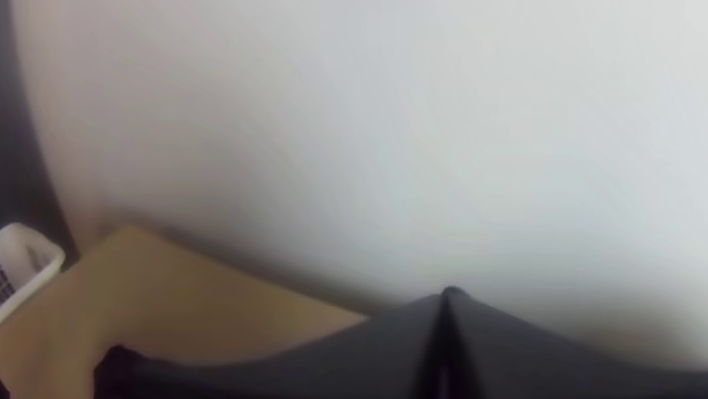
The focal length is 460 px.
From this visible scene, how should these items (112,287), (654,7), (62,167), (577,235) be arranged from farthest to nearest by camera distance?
(62,167), (112,287), (577,235), (654,7)

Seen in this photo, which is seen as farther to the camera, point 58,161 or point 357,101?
point 58,161

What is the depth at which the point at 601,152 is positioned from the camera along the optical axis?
46.4 cm

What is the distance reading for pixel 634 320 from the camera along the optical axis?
543 mm

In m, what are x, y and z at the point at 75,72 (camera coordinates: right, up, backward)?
(-0.706, 0.297, -0.939)

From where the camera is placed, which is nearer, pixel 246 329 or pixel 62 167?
pixel 246 329

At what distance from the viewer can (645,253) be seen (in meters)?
0.491

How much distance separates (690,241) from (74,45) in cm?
126.2

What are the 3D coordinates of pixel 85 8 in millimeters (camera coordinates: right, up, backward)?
(-625, 405, -821)

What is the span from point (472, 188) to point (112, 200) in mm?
968

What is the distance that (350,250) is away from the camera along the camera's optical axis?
0.736m

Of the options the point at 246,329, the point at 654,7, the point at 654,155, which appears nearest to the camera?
the point at 654,7

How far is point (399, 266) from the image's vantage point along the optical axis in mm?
700

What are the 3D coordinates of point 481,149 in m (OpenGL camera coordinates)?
(0.156, 0.061, -0.541)

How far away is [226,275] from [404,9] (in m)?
0.490

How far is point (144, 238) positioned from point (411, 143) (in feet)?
1.889

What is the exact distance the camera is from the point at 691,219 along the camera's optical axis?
44.0 centimetres

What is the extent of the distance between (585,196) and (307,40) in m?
0.415

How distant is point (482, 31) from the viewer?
46.8cm

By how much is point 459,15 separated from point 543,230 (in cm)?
29.3

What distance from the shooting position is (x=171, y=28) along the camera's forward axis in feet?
2.314

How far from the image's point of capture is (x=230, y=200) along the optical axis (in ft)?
2.720

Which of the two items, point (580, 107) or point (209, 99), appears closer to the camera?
point (580, 107)
